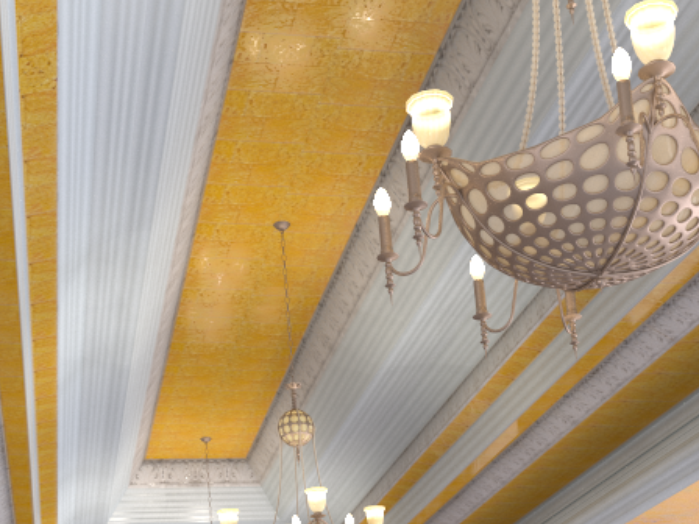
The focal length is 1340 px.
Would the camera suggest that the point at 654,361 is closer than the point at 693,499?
Yes

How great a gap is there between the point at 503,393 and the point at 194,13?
11.6ft

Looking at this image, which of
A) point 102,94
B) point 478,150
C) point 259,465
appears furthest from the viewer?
point 259,465

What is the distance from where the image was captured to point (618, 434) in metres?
8.03

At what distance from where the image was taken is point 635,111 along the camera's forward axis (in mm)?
3206

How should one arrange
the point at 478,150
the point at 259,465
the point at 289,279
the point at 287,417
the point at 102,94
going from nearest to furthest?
the point at 102,94 < the point at 478,150 < the point at 287,417 < the point at 289,279 < the point at 259,465

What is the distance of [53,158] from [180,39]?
24.8 inches

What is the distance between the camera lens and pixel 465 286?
24.6 feet

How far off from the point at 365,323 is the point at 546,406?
1.31m

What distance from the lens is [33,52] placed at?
4648 millimetres

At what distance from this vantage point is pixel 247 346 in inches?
373

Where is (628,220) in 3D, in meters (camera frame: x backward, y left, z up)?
(-3.28, -0.65, 0.09)

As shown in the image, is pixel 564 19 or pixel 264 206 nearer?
pixel 564 19

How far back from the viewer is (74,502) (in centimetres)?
1086

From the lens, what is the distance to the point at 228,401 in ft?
34.4

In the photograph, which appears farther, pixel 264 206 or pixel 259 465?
pixel 259 465

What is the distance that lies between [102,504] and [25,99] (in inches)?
268

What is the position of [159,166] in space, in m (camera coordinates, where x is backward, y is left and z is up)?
(-6.11, 0.81, 0.38)

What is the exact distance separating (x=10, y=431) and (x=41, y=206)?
2.26 metres

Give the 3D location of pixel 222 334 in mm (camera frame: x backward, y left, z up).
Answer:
(-9229, 854, -485)

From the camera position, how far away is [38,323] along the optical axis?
6620 mm

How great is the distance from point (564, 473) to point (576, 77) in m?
3.70

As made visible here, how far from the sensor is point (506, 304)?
24.6 ft
